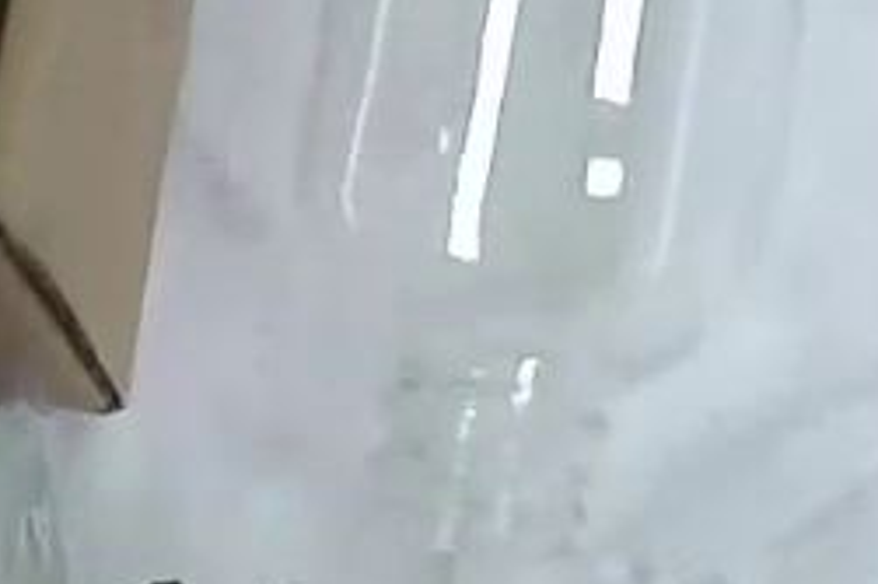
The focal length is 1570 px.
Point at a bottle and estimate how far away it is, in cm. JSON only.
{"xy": [557, 29], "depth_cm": 17.8}
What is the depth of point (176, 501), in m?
0.16
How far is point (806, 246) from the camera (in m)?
0.17
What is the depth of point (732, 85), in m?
0.18
